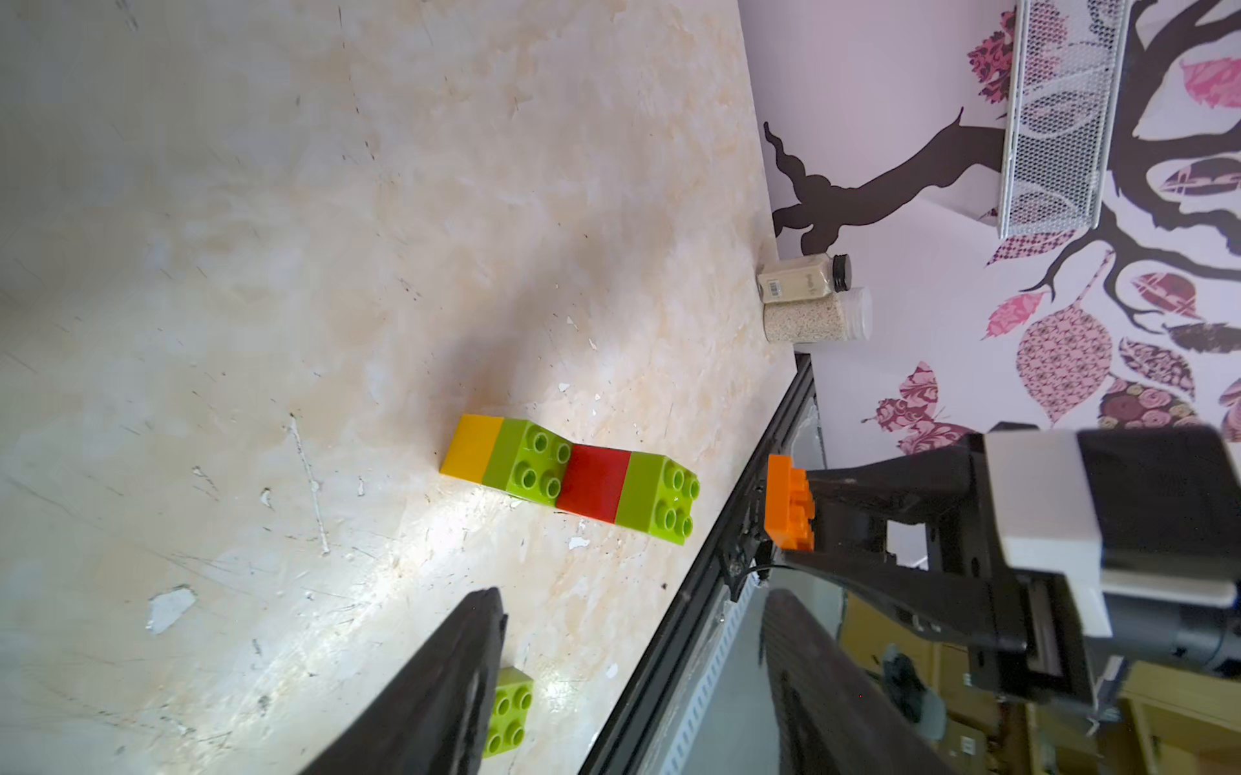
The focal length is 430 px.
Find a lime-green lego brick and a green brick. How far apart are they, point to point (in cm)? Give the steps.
Lime-green lego brick: pixel (661, 488), depth ≈ 19.0 cm
Green brick: pixel (527, 464), depth ≈ 20.2 cm
Difference in the image plane ≈ 6.2 cm
Depth difference = 20.2 - 19.0 = 1.2 cm
Total distance = √(difference in the image plane² + depth difference²) = √(6.2² + 1.2²) = 6.3 cm
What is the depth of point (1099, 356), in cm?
54.4
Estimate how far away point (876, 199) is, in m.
0.61
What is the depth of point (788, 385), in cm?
67.0
